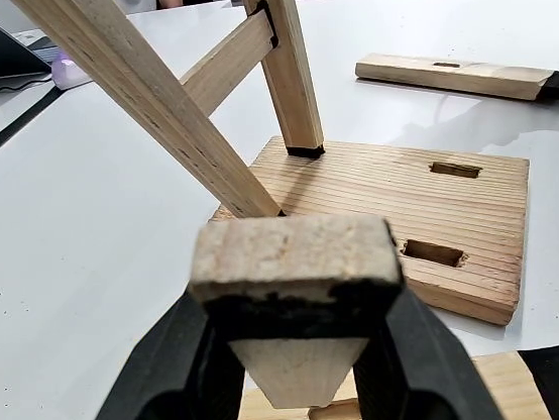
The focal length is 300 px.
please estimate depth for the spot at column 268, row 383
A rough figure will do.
9 centimetres.
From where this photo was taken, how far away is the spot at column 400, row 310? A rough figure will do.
6 centimetres.
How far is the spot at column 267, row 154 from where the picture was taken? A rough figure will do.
33 centimetres.
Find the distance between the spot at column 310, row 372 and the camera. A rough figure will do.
8 centimetres.
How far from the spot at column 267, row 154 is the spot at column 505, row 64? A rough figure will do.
31 centimetres.
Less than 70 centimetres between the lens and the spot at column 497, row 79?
Yep.
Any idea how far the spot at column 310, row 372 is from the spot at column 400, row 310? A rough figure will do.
3 centimetres.
